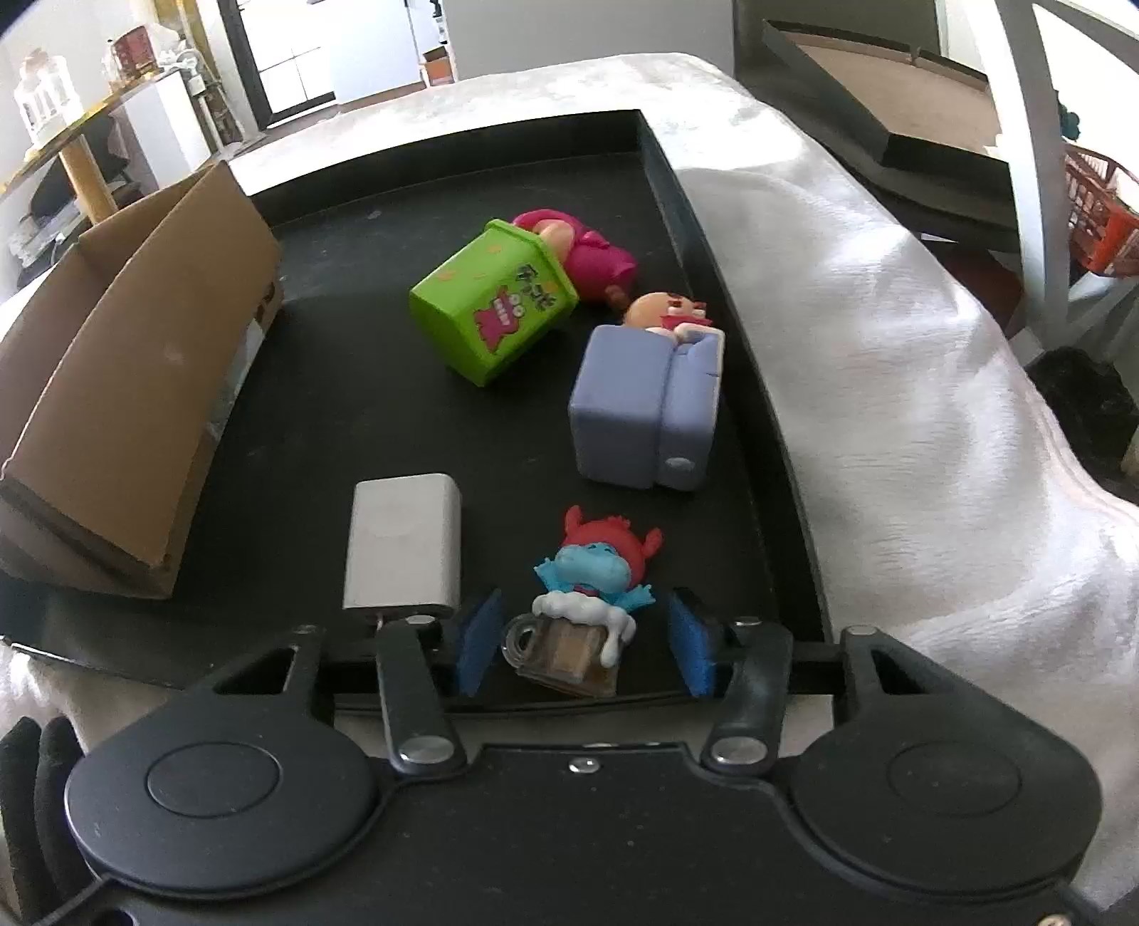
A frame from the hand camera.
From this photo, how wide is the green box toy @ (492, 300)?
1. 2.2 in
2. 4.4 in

1.

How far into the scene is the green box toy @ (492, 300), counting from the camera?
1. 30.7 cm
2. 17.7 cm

2.

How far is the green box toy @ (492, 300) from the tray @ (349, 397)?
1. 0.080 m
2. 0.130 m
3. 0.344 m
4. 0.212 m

1.

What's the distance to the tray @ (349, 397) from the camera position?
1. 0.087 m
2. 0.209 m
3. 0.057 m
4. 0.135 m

2.

